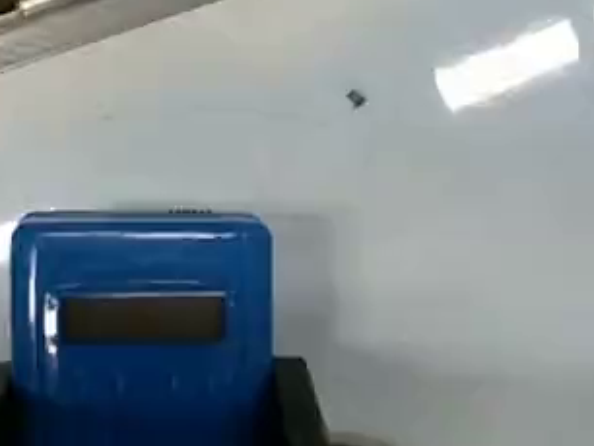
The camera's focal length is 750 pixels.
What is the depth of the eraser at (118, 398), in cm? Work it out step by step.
True size ~ 4.3 cm
Endpoints: (26, 399), (263, 397)
Size in pixels = sqrt((263 - 26)**2 + (399 - 397)**2) = 237 px
Distance from the camera = focal length * true size / size in pixels = 750 * 4.3 / 237 = 13.6 cm
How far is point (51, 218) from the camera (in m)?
0.142
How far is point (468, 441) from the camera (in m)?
0.160
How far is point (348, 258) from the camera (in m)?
0.169
